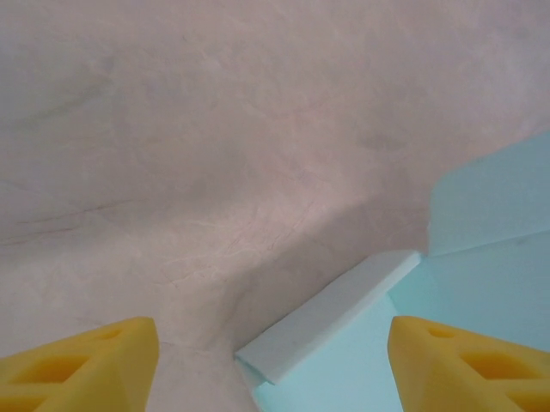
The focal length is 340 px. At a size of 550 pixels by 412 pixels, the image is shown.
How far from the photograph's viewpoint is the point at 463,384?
0.197ft

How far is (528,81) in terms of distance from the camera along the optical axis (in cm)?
31.6

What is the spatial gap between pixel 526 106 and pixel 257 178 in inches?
10.93

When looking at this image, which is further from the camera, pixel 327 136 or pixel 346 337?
pixel 327 136

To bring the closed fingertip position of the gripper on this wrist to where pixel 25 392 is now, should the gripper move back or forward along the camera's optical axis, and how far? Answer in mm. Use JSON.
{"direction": "back", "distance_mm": 35}

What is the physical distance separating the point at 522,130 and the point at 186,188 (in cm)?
30.0

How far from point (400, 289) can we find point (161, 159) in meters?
0.155

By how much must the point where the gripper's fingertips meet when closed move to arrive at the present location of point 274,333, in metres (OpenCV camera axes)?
(0.001, 0.029, 0.078)

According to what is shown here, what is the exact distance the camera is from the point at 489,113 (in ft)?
0.935

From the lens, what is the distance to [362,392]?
19.1 cm

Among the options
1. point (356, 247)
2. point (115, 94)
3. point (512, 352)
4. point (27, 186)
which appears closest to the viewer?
point (512, 352)

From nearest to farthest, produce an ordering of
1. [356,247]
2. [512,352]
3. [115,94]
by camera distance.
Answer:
1. [512,352]
2. [115,94]
3. [356,247]

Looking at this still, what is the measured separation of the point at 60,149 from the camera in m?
0.161

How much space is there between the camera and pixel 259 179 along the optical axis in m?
0.195

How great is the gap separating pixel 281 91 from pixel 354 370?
173 mm

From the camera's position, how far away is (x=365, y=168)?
225 mm

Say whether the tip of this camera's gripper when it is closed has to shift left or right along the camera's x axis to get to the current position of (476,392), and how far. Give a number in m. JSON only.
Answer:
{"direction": "right", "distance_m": 0.034}

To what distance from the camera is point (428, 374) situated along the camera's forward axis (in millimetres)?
72

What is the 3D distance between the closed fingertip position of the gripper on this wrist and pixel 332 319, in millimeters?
67

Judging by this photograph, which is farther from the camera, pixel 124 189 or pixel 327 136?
pixel 327 136

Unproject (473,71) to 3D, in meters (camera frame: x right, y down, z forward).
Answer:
(0.177, -0.117, 0.289)

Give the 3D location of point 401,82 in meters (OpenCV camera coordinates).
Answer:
(0.100, -0.094, 0.254)

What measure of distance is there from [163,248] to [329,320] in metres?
0.087

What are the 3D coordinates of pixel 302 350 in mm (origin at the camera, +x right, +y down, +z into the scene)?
(14, 60, 140)

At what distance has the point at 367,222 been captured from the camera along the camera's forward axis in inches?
8.53

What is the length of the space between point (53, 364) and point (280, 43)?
21.2 cm

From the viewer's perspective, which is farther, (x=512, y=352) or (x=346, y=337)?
(x=346, y=337)
